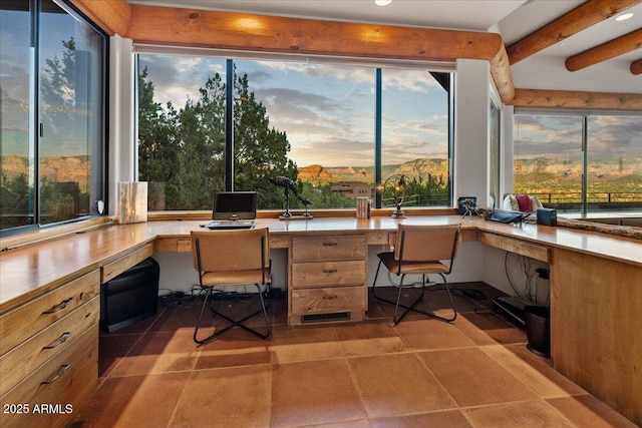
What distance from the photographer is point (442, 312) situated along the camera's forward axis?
2.65 m

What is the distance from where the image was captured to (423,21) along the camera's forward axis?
3.01 metres

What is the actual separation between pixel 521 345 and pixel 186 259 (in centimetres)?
282

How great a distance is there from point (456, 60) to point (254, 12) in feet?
6.84

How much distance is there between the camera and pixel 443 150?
345 cm

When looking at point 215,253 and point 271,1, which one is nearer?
point 215,253

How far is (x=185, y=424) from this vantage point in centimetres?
140

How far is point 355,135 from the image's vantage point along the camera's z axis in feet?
11.4

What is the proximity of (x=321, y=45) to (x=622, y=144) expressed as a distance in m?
5.59

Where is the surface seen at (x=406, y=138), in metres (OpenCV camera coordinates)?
(0.99, -0.87, 3.54)

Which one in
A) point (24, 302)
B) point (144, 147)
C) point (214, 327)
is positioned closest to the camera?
point (24, 302)

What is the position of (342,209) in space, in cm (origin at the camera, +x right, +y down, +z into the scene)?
(22, -4, 314)

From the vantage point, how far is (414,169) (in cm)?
352

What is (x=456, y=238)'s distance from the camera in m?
2.30

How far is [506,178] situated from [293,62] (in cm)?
389

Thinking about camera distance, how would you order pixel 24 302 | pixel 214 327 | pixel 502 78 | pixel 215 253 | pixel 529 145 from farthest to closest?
pixel 529 145 → pixel 502 78 → pixel 214 327 → pixel 215 253 → pixel 24 302

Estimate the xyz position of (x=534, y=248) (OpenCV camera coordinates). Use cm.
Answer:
(136, 22, 195)

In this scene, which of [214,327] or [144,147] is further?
[144,147]

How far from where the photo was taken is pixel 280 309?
2709 millimetres

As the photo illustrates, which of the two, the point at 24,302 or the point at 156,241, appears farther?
the point at 156,241

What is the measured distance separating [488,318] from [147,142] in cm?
342

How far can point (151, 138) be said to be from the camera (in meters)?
2.91

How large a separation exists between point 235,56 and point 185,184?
1.30 metres
